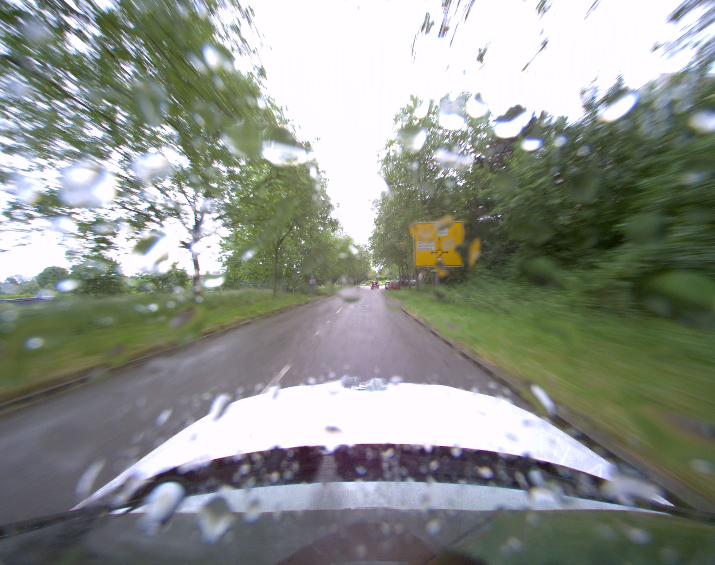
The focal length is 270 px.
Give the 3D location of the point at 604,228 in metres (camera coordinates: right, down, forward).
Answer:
(9.86, -2.09, 10.88)

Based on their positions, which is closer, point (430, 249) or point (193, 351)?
point (193, 351)

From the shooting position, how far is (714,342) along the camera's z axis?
4.40 meters

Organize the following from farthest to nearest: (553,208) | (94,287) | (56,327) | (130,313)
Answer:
(94,287), (553,208), (130,313), (56,327)

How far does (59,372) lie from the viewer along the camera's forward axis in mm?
4414

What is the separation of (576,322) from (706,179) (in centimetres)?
623

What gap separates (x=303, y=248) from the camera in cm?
3416

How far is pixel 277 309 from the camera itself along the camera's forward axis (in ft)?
49.5

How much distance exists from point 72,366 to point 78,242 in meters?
18.1

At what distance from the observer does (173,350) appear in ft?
21.8

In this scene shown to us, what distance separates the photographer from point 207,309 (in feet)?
44.0

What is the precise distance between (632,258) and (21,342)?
587 inches

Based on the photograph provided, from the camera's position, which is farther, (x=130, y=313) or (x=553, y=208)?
(x=553, y=208)

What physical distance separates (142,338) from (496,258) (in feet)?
59.7

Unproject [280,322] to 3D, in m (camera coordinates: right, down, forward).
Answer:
(-3.40, 1.70, 11.11)

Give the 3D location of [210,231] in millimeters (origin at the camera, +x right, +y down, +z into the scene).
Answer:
(-11547, -3674, 20332)

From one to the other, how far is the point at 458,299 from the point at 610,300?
261 inches

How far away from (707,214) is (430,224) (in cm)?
978

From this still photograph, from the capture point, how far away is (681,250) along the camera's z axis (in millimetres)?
6234

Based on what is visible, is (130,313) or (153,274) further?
(153,274)

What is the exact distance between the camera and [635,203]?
9.29 meters

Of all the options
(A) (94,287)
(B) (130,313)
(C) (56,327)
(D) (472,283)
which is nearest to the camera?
(C) (56,327)

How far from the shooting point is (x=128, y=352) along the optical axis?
5705 millimetres
